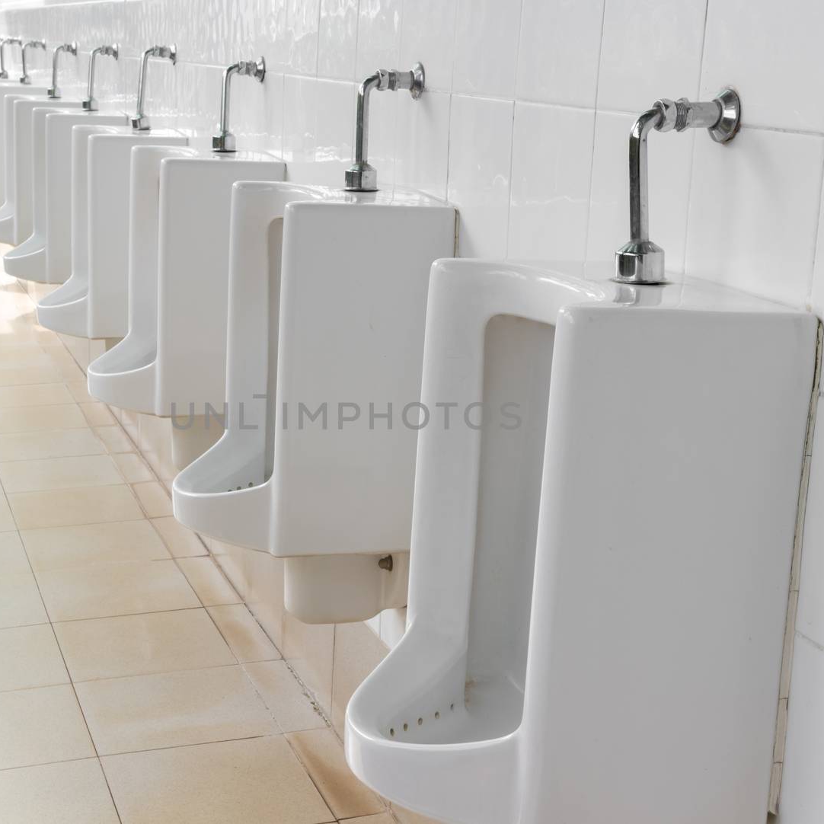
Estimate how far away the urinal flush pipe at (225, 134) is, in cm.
250.8
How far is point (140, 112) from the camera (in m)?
3.047
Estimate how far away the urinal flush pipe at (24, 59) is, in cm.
511.3
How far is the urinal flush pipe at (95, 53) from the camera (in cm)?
363.3
